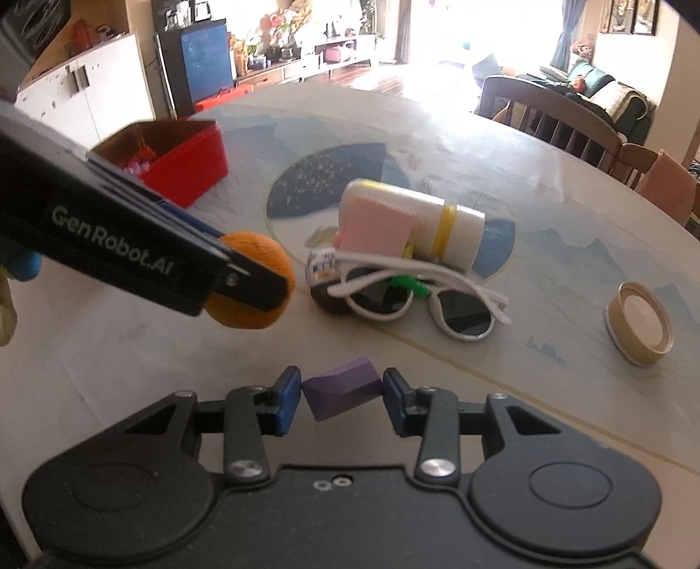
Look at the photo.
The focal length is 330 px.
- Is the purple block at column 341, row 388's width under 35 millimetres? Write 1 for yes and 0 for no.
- 1
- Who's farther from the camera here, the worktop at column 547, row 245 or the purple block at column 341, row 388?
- The worktop is more distant.
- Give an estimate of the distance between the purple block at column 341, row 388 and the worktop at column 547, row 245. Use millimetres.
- roughly 253 millimetres
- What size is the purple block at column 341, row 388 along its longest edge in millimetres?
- About 33 millimetres, I think.
